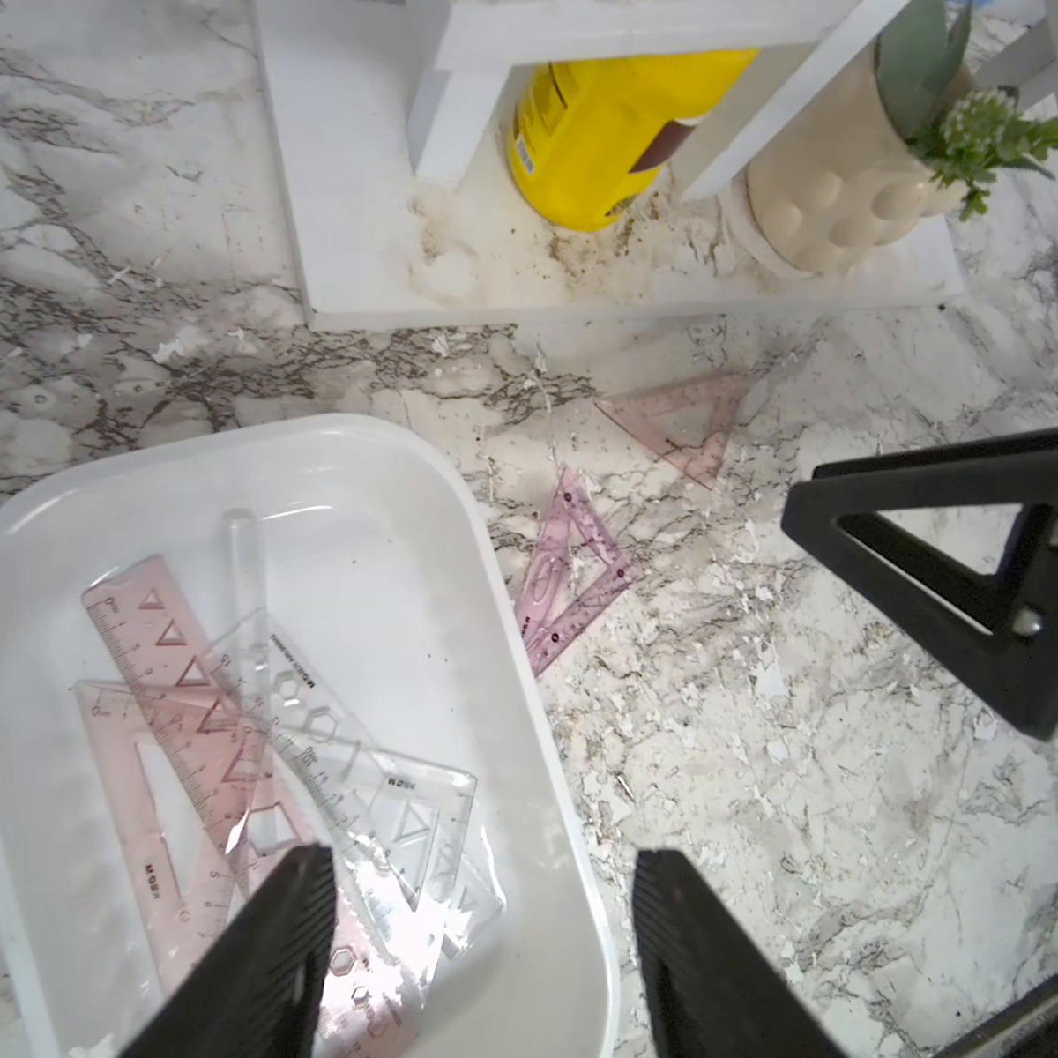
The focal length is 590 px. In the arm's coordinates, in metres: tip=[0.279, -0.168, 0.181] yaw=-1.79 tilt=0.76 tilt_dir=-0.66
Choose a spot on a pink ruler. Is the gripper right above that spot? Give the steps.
Pink ruler: at (724, 387)
Where the gripper would land: (330, 751)
Offset right in the picture ~ 0.220 m
Offset up in the picture ~ 0.186 m
Picture right, in the arm's axes = (cos(yaw), sin(yaw)) = (cos(-1.79), sin(-1.79)) = (-0.217, -0.976)
Picture up, in the arm's axes = (-sin(yaw), cos(yaw)) = (0.976, -0.217)
Move = offset right * picture right + offset up * picture up = 0.220 * (-0.217, -0.976) + 0.186 * (0.976, -0.217) = (0.134, -0.255) m
Goal = tip + move = (0.279, -0.168) + (0.134, -0.255) = (0.413, -0.423) m
Length of the move = sqrt(0.134**2 + (-0.255)**2) = 0.288 m
Lined up (within 0.02 m)? 0.288 >= 0.02, so no
